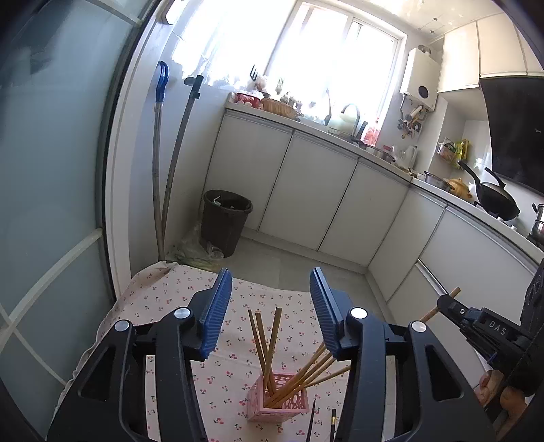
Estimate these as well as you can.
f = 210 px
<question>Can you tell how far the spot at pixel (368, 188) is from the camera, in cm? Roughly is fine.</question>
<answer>approx. 114 centimetres</answer>
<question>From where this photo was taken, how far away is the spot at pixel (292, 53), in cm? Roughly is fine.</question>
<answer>approx. 141 centimetres</answer>
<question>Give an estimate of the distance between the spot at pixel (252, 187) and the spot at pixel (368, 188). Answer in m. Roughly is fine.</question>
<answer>approx. 0.68 metres</answer>
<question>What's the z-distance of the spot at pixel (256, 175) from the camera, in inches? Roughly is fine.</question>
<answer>approx. 46 inches</answer>
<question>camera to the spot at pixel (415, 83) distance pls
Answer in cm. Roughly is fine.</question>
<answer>approx. 114 centimetres</answer>
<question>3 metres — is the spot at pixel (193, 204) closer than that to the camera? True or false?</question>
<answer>true</answer>
